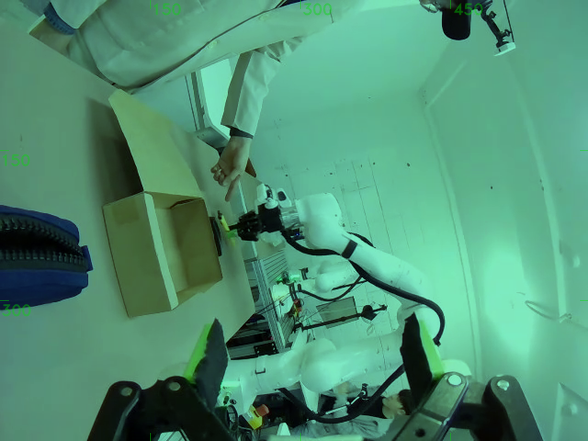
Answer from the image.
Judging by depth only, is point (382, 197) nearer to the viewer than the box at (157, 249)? no
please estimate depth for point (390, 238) 3.39 meters
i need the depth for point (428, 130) 3.31 meters
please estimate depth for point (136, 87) 0.68 meters
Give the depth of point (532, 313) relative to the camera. 2.07 meters
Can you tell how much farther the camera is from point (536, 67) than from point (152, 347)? 0.92 meters
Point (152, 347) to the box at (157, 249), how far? 0.18 meters
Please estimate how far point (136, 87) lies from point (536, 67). 2.05 meters
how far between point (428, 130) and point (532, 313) 2.16 meters
